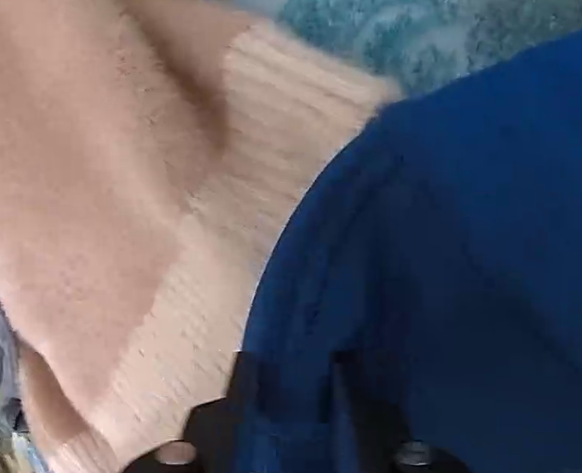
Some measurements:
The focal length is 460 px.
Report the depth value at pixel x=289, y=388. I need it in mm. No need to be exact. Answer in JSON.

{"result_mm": 111}

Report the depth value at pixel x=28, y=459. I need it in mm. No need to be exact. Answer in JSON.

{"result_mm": 441}

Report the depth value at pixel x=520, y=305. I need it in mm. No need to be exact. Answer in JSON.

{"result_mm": 97}

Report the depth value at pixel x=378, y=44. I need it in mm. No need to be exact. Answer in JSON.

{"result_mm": 120}

